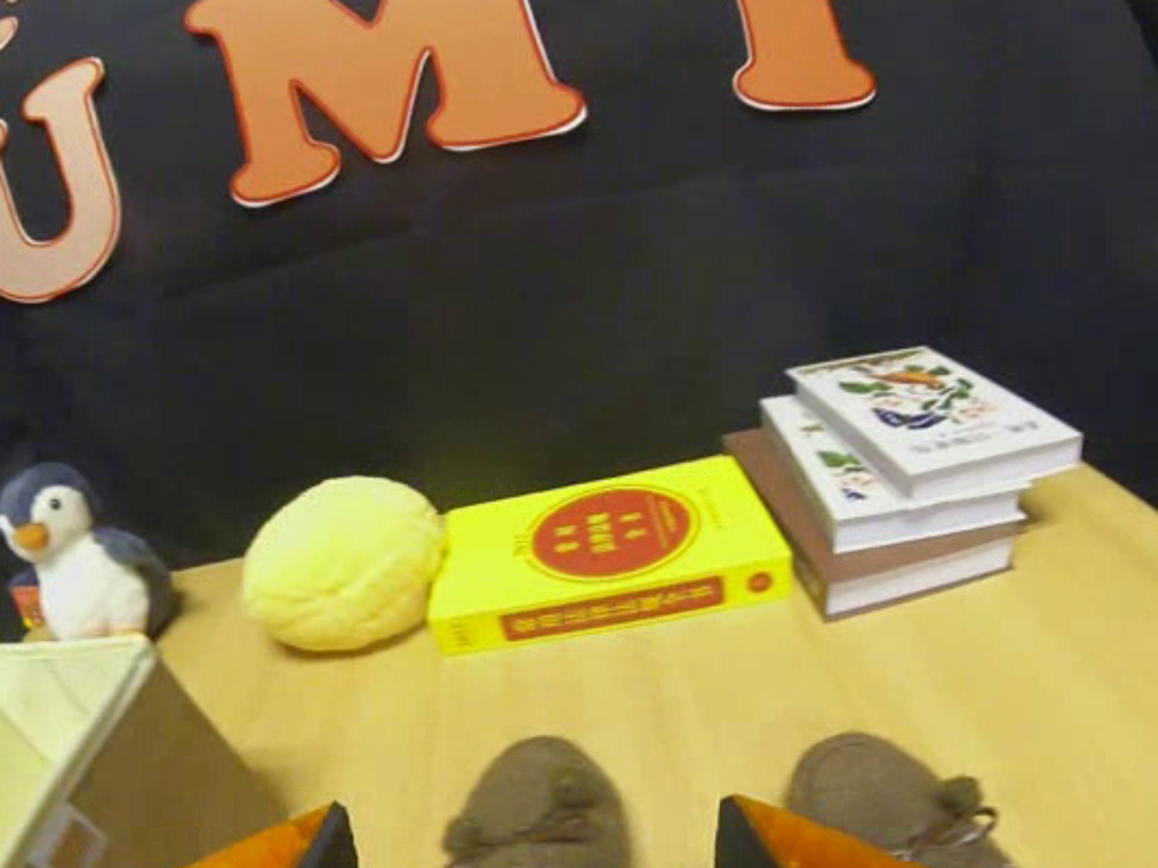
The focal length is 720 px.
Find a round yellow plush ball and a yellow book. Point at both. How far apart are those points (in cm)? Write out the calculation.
Round yellow plush ball: at (345, 561), depth ≈ 47.7 cm
Yellow book: at (611, 552), depth ≈ 50.3 cm
Offset across the image ≈ 18.4 cm
Depth offset = 50.3 - 47.7 = 2.6 cm
Distance = √(offset across the image² + depth offset²) = √(18.4² + 2.6²) = 18.6 cm
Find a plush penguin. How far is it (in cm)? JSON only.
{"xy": [77, 557], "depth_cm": 53.7}
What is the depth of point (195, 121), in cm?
54.4
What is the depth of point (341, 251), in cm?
63.2
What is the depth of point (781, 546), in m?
0.46
